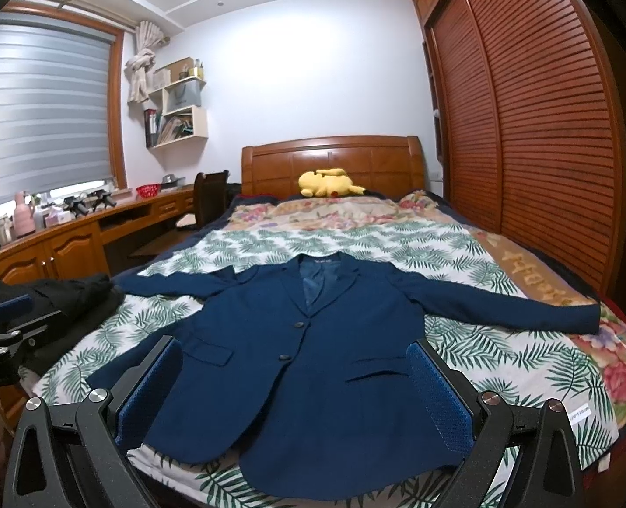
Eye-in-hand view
<question>Depth comparison between the spot at pixel [174, 478] and the spot at pixel [491, 181]: which is farther?</question>
<answer>spot at pixel [491, 181]</answer>
<question>I want to know how far the spot at pixel [180, 186] is from the spot at pixel [174, 478]. [inches] Digits only.</question>
<answer>99.1</answer>
<question>In this image, which is closer: the spot at pixel [180, 186] or the spot at pixel [139, 75]?</question>
<answer>spot at pixel [139, 75]</answer>
<question>farther from camera: the spot at pixel [435, 410] than the spot at pixel [86, 241]? Write 1 for yes and 0 for no.</question>
<answer>0</answer>
<question>Checking: how far is the spot at pixel [272, 231] from my camera right now? [inches] Digits only.</question>
<answer>51.8</answer>
